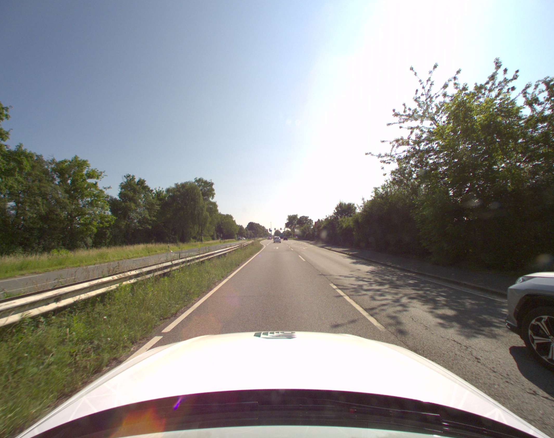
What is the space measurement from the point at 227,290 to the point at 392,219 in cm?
1493

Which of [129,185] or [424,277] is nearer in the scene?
[424,277]

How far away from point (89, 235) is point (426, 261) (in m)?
40.3

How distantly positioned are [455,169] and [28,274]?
22.3 m

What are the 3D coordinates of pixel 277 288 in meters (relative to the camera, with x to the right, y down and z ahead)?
(0.00, 2.06, 7.38)

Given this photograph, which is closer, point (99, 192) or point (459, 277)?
point (459, 277)

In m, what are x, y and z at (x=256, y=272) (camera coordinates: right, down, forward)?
(-0.91, 2.33, 10.98)

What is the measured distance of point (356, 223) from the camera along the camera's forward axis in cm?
2685

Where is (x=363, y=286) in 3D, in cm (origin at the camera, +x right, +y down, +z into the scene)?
(266, 206, 774)

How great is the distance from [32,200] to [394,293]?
3218 centimetres

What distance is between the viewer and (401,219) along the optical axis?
17.3 meters

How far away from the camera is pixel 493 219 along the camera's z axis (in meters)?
9.84

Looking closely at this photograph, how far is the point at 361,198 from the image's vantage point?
78.2ft

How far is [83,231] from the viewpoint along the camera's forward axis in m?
37.9

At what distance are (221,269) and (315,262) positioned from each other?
661 centimetres

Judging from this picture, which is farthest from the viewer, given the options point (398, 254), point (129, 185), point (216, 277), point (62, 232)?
point (129, 185)

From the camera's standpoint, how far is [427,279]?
930 cm

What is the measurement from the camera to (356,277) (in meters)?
9.38

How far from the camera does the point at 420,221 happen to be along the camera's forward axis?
43.6 feet

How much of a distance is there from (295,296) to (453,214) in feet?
28.2

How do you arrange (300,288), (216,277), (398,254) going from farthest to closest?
(398,254) > (216,277) > (300,288)

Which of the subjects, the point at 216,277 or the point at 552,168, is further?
the point at 552,168

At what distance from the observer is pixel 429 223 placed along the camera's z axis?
12.9 metres
